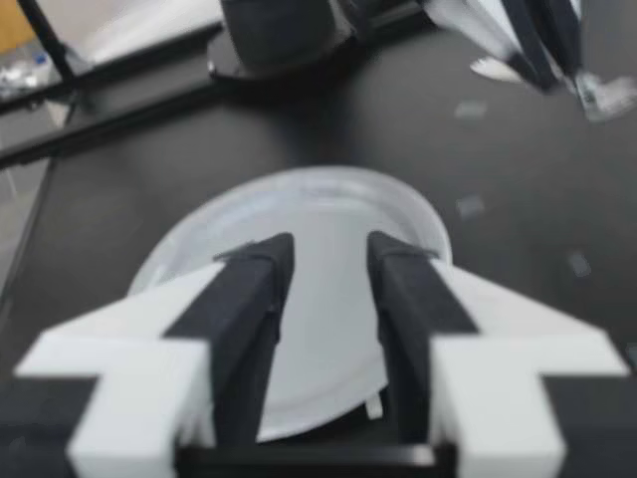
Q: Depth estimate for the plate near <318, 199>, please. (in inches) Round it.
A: 22 inches
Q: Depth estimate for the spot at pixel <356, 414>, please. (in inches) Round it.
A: 15 inches
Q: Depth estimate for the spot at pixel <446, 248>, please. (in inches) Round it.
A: 18 inches
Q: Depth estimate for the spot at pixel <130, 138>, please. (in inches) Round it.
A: 29 inches
